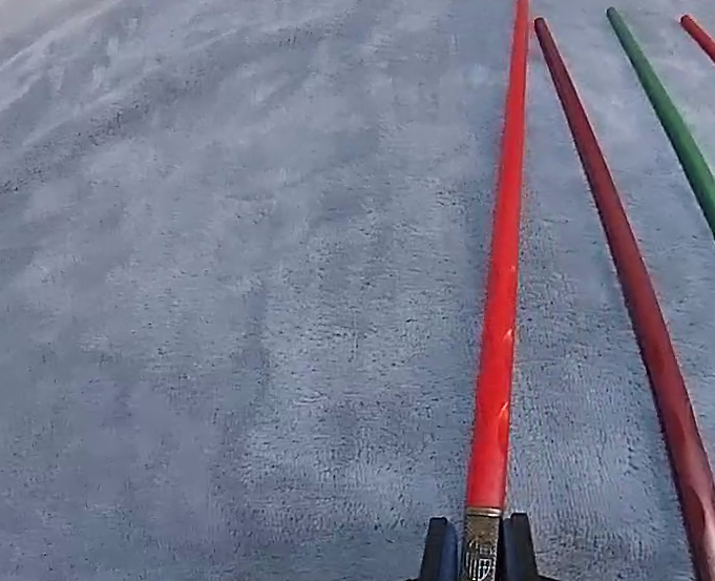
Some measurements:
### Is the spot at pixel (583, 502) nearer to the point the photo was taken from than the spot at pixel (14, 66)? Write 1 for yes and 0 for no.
1

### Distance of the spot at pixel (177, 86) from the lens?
21.9 cm.

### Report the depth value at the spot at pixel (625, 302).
14.7 cm.

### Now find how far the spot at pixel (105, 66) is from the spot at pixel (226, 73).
5.9 cm.

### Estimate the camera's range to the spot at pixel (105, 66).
23.6 cm.

